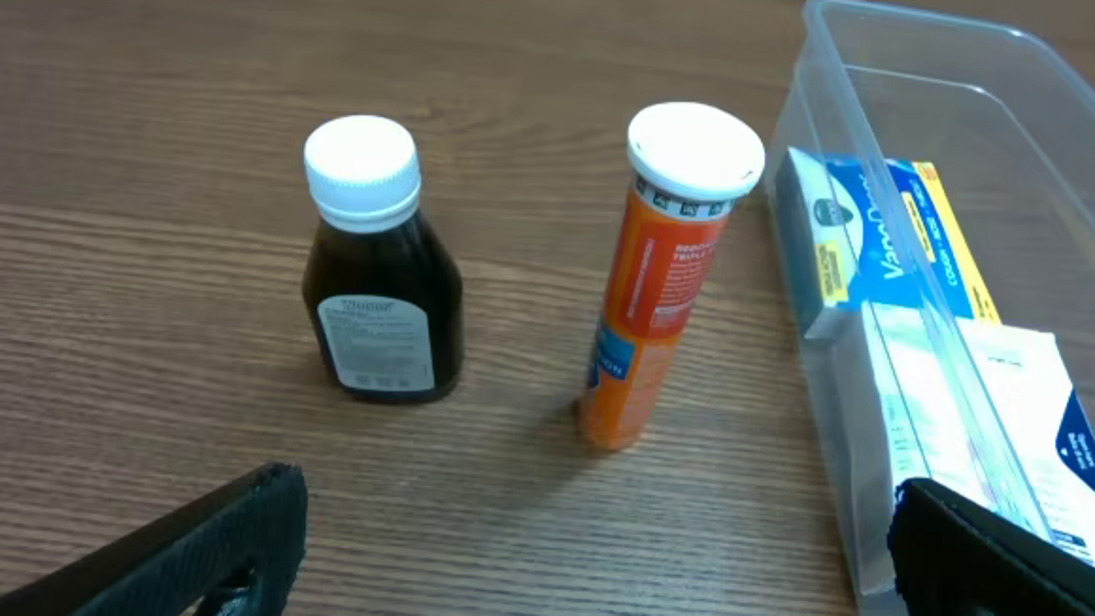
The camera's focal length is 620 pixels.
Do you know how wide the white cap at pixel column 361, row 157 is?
I'd say 0.029 m.
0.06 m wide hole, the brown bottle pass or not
yes
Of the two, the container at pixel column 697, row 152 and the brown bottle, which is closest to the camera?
The container is in front.
